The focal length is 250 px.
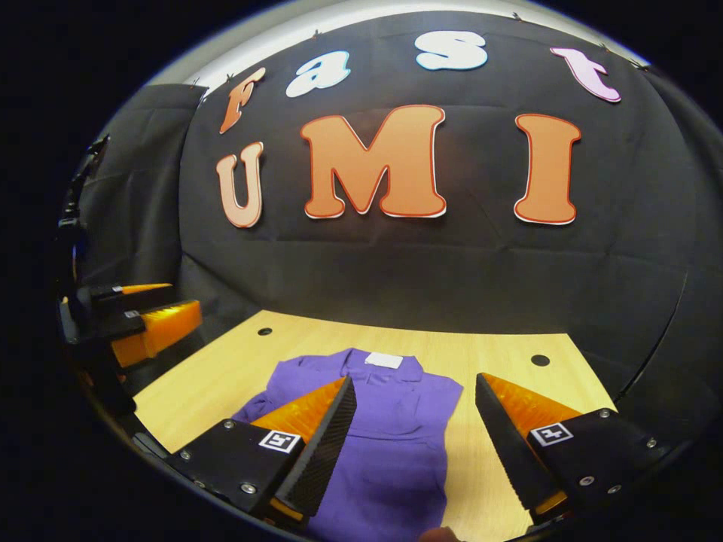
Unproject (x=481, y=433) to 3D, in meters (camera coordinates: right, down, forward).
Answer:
(0.193, 0.327, 0.295)

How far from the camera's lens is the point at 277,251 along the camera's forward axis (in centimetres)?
74.5

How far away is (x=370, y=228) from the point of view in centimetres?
59.3

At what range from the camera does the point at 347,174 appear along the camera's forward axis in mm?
545

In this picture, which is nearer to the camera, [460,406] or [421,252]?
[460,406]

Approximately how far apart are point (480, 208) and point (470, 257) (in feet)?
0.46

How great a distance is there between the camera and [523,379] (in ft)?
1.34

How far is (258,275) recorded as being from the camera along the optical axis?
2.720 feet

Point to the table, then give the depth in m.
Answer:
(225, 368), 0.537 m

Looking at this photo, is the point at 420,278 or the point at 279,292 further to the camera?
the point at 279,292

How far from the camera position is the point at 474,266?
0.54 meters

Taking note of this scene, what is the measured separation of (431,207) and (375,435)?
538 millimetres

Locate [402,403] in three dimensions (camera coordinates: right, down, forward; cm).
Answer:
(6.9, 29.7, 40.7)

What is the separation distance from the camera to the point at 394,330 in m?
0.73

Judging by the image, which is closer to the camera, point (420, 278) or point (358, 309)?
point (420, 278)

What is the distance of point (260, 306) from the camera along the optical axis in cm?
91.6

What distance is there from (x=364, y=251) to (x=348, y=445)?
50.8 cm

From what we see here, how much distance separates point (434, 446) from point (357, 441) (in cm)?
13.1
